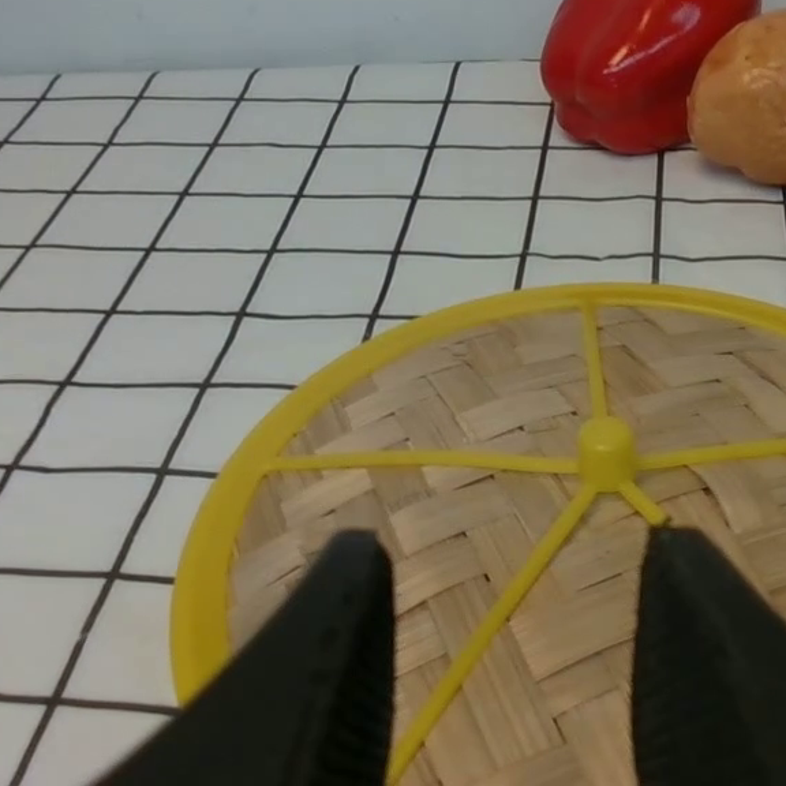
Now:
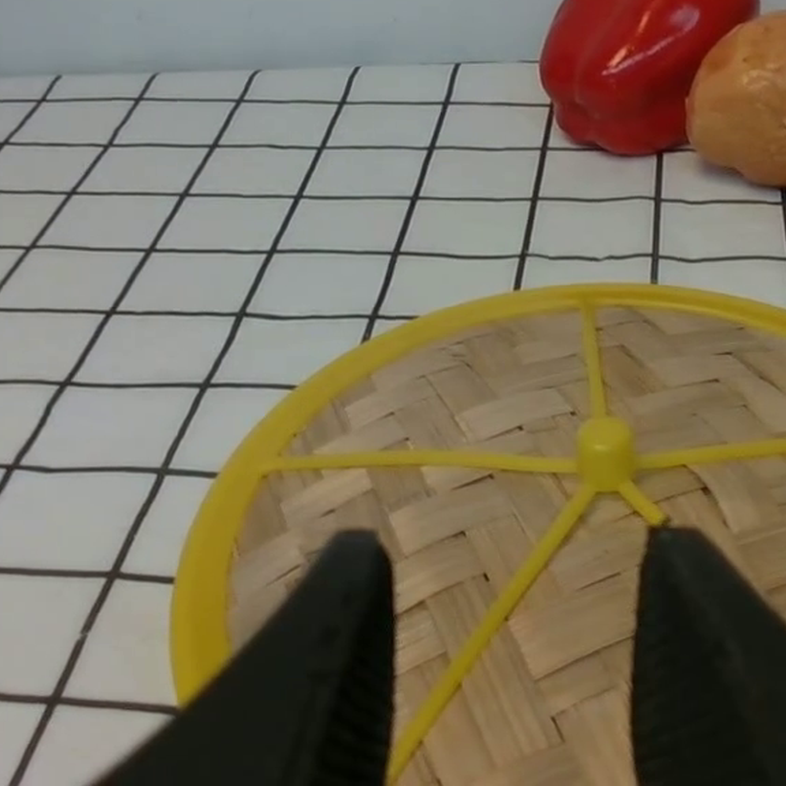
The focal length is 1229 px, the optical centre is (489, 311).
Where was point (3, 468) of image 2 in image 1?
[2, 468]
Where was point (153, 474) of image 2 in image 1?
[153, 474]
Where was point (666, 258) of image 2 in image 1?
[667, 257]
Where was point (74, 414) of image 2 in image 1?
[73, 414]
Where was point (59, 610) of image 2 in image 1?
[58, 611]
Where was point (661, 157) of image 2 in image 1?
[662, 156]
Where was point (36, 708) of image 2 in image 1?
[36, 709]
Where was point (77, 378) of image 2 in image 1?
[76, 378]
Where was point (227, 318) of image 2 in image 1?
[227, 318]
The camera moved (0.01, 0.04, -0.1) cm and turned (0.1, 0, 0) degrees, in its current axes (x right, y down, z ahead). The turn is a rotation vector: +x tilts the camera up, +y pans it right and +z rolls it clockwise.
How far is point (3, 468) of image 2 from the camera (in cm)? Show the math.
Same point in image 1: (2, 468)
Lens distortion: small
With the camera's turn undone = (2, 468) rotated by (-0.1, 0, 0) degrees = (2, 470)
Disparity in y = 470 - 468 = 2 px, too small to triangulate
Depth by eye: about 37.2 cm
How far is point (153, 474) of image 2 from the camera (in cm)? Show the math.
Same point in image 1: (153, 474)
Lens distortion: small
With the camera's turn undone = (153, 474) rotated by (-0.1, 0, 0) degrees = (153, 476)
Disparity in y = 476 - 474 = 2 px, too small to triangulate
Depth by eye: about 36.6 cm
